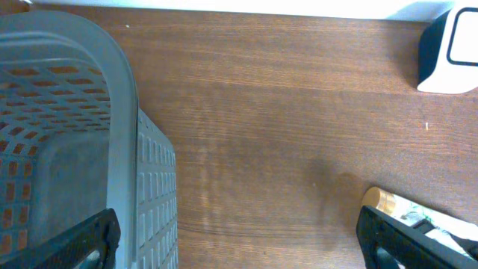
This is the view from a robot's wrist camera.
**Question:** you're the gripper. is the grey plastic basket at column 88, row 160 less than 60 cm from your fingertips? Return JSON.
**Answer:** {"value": true}

